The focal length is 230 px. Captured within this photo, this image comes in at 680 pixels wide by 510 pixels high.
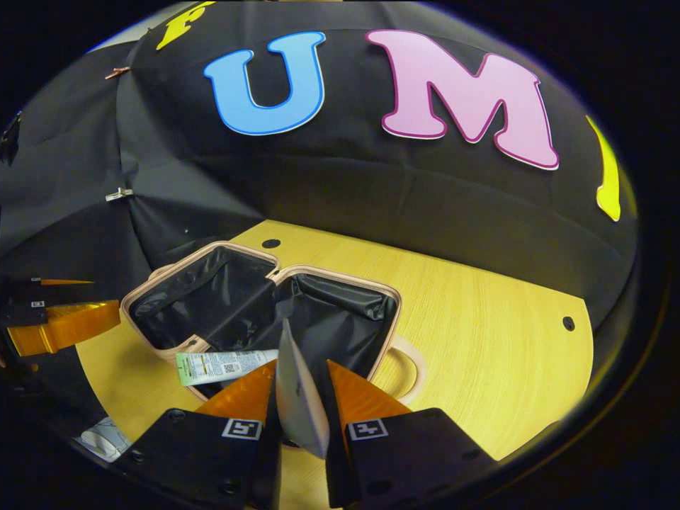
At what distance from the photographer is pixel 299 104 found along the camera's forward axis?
15.33 inches

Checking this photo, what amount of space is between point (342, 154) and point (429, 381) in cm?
51.8

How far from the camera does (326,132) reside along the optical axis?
434 millimetres

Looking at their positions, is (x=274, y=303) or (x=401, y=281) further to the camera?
(x=401, y=281)

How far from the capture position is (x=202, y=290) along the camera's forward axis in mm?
376

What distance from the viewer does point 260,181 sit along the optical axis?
0.61 m

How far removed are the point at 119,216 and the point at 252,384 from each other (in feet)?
2.69

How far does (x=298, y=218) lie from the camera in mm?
674

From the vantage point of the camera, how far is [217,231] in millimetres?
742

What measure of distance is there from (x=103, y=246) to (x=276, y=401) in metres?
0.87

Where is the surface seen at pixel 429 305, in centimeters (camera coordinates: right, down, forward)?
(18.6, 11.3, 43.1)

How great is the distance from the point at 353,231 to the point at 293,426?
1.915 ft

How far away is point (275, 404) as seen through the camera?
7.8 centimetres

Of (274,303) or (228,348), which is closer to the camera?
(228,348)

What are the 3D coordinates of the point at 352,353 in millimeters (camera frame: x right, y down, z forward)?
(24, 169, 317)

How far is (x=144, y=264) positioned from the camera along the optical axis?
23.51 inches

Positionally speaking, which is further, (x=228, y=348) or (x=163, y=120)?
(x=163, y=120)
